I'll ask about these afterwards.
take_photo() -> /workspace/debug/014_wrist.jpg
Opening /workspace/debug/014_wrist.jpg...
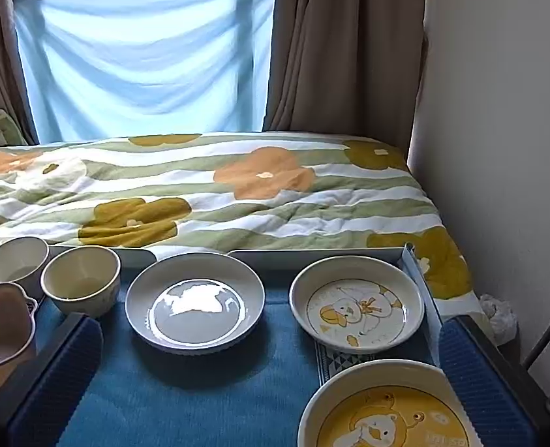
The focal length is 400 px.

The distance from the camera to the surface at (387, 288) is 21.6 inches.
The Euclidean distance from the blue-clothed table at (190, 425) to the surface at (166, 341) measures 4.7 inches.
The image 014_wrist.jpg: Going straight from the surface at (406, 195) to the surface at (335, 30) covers 26.8 inches.
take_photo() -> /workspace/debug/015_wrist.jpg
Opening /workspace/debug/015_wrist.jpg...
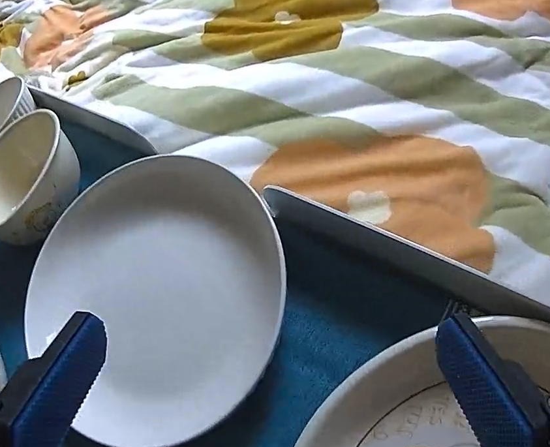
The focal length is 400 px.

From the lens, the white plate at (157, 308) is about 9.3 inches away.
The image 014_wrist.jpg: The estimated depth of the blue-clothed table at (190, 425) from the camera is 14.9 inches.
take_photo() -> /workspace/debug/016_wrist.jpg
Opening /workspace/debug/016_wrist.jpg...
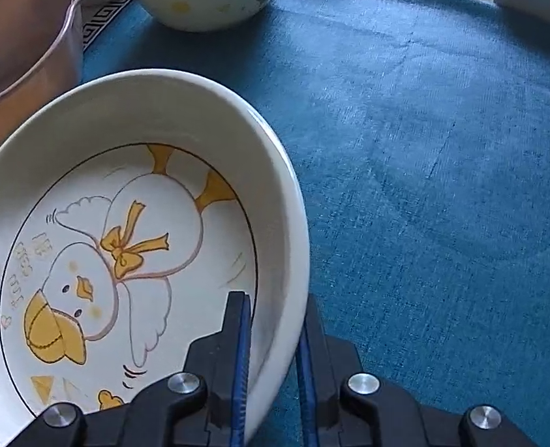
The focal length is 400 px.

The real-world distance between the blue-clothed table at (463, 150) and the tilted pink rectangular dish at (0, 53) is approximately 13.4 inches.
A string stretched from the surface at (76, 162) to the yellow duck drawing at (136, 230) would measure 2.1 inches.
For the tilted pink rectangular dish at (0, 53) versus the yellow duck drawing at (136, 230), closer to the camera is the yellow duck drawing.
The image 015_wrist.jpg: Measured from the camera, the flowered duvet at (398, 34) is 20.8 inches away.
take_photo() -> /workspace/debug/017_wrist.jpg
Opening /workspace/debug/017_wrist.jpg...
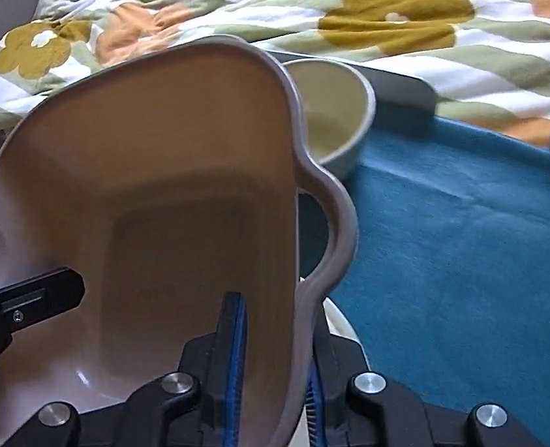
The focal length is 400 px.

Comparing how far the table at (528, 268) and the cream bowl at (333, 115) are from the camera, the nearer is the table.
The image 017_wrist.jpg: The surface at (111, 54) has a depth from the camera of 34.4 inches.
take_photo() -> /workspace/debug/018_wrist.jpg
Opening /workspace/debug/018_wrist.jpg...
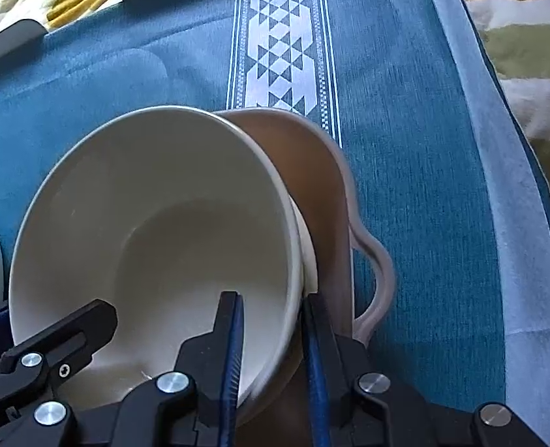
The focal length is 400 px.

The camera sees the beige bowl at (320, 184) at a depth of 5.7 inches.
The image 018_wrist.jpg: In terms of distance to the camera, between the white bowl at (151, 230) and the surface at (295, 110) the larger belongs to the surface at (295, 110).
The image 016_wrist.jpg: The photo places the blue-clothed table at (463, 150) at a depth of 7.5 inches.
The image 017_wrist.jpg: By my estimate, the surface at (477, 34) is 22.8 inches from the camera.
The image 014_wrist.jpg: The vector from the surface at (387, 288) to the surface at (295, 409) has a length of 9.0 inches.
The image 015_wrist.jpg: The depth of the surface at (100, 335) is 4.2 inches.
